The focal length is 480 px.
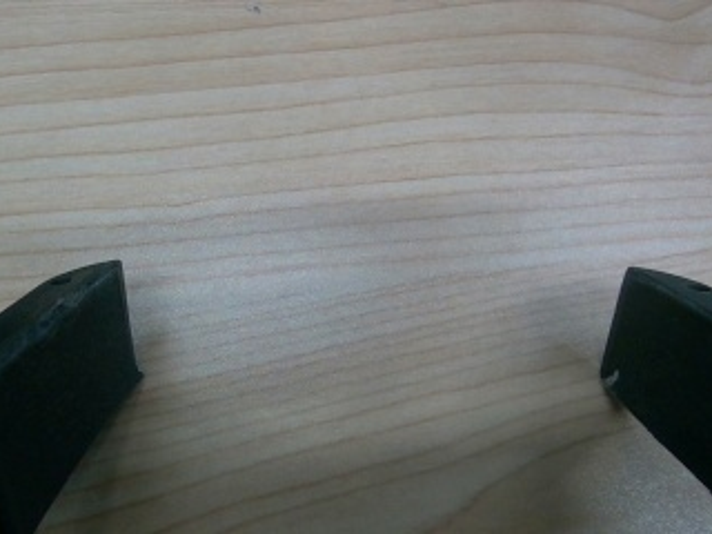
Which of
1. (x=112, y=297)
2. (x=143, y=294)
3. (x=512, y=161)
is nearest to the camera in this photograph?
(x=112, y=297)

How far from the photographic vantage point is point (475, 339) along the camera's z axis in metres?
0.101

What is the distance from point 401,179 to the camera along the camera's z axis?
11.7 centimetres

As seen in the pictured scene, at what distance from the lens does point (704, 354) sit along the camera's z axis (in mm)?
70

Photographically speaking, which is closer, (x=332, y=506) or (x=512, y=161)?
(x=332, y=506)

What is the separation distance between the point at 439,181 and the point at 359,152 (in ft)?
0.068

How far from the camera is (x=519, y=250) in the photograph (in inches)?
4.36

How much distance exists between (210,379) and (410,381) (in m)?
0.040

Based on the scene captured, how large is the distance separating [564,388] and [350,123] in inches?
3.07

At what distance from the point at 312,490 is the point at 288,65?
0.105 meters

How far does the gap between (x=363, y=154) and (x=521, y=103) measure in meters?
0.045

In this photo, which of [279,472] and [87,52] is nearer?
[279,472]

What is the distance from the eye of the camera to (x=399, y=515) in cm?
8.6

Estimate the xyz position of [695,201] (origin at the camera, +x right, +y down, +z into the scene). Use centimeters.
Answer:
(8.0, -1.6, 12.0)

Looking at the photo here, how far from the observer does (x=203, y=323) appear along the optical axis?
0.322 feet

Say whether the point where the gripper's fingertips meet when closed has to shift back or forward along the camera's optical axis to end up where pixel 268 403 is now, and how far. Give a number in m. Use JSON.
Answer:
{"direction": "back", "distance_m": 0.021}

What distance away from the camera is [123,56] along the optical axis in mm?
128

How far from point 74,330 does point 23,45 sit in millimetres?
107

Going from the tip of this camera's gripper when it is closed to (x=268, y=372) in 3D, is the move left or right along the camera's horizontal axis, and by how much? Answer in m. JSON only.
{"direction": "left", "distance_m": 0.019}

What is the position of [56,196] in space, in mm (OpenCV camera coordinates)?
(-70, -16, 108)

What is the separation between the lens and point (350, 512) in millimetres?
86

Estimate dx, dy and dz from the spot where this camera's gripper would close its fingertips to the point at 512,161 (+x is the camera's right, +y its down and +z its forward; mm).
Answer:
(37, -33, 7)

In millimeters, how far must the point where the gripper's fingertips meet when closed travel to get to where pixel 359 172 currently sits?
30

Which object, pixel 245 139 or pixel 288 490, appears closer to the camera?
pixel 288 490

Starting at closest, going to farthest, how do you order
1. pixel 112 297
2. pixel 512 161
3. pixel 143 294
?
1. pixel 112 297
2. pixel 143 294
3. pixel 512 161

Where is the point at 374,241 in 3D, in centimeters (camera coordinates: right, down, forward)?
(0.4, -0.6, 10.9)

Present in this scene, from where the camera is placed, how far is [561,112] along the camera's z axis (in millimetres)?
129
